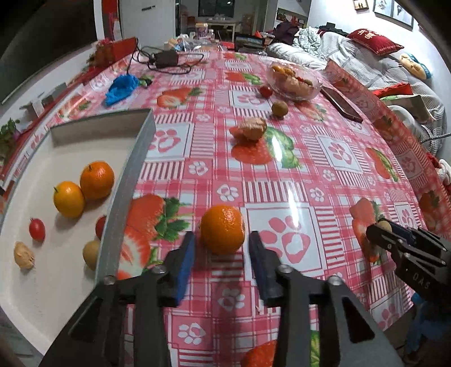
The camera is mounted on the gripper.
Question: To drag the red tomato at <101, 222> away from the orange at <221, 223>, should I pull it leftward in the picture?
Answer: yes

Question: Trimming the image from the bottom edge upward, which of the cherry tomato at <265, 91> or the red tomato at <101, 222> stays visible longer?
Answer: the cherry tomato

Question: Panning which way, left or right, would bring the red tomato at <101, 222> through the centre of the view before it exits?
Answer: left

